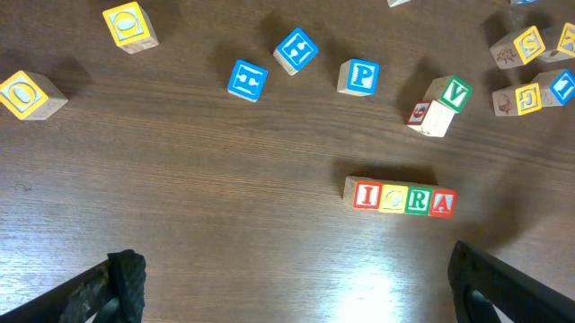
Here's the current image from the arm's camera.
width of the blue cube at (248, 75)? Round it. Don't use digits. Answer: Three centimetres.
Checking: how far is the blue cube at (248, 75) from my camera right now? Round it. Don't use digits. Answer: Twenty-seven centimetres.
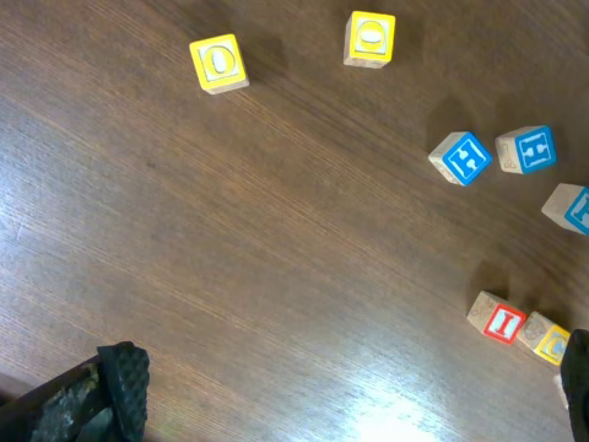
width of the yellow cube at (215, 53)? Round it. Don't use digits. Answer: Three centimetres.
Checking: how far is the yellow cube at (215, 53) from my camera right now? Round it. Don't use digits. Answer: Twenty-six centimetres.
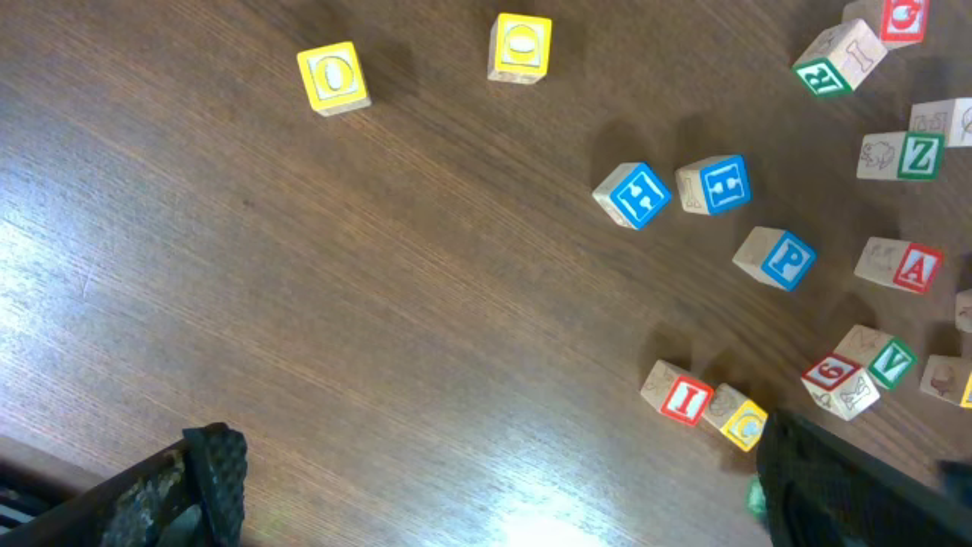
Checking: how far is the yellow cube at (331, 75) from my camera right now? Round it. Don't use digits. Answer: Twenty-six centimetres.
